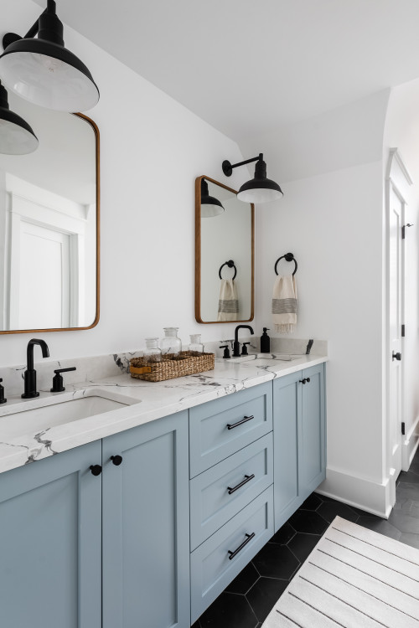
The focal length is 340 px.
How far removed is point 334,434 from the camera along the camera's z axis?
2.24 m

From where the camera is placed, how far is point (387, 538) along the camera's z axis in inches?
71.6

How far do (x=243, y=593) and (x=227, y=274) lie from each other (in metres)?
1.71

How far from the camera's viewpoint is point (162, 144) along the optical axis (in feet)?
6.11

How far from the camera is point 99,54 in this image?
1.55 m

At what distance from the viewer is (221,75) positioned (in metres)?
1.74

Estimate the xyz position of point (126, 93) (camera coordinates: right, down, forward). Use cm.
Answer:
(-41, -110, 167)

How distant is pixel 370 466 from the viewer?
6.85 ft

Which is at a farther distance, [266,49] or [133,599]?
[266,49]

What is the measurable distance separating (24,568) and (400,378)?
101 inches

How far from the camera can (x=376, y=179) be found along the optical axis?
6.78 ft

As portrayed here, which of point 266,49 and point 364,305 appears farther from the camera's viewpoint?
point 364,305

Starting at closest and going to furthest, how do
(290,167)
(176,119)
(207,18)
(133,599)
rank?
1. (133,599)
2. (207,18)
3. (176,119)
4. (290,167)

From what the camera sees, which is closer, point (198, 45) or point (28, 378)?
point (28, 378)

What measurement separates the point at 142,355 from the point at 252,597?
1.16 meters

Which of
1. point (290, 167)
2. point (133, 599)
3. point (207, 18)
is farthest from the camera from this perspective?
point (290, 167)

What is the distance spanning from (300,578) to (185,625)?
2.11ft

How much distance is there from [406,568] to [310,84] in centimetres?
249

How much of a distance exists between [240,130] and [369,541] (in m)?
2.58

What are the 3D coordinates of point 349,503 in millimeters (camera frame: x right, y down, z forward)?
(899, 1216, 2150)

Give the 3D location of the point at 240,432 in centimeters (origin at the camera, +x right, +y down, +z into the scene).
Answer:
(13, 51, 145)

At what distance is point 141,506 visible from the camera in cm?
102

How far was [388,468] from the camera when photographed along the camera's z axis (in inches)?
82.7
